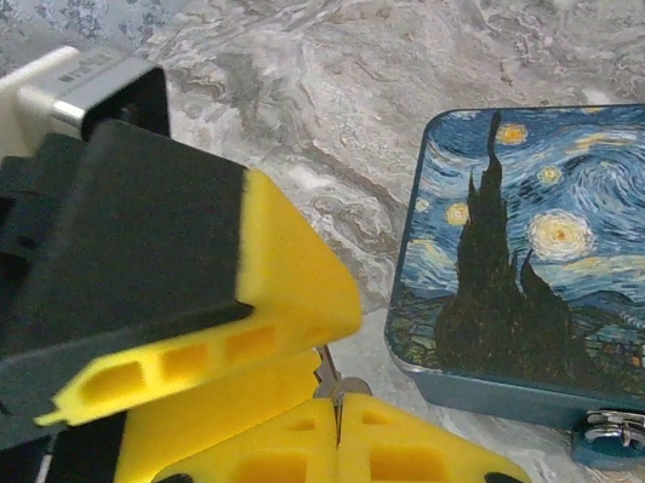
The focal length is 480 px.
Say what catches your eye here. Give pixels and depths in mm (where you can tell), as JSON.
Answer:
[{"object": "small metal key", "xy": [334, 379]}, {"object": "small shiny metal fitting", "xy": [612, 429], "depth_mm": 170}]

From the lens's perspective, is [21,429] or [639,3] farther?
[639,3]

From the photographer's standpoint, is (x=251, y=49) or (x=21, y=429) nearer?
(x=21, y=429)

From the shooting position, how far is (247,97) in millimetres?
404

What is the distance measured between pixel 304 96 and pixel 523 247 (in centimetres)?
25.1

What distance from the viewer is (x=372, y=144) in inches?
13.14

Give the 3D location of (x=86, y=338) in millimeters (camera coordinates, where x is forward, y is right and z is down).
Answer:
(69, -34, 14)

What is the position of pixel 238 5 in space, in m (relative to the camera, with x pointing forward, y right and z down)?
(0.486, -0.086, -0.243)

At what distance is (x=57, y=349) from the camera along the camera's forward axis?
6.7 centimetres

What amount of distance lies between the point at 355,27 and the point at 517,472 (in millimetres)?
407

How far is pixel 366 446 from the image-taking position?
7.1 centimetres

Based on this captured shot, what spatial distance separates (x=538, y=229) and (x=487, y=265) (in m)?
0.025

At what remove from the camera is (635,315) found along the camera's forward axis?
0.516 feet

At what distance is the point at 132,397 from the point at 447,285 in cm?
13.6

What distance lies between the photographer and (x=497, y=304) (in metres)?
0.175

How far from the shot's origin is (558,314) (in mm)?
166

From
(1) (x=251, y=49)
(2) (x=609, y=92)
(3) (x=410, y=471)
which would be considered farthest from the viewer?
(1) (x=251, y=49)

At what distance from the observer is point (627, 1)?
1.068 feet
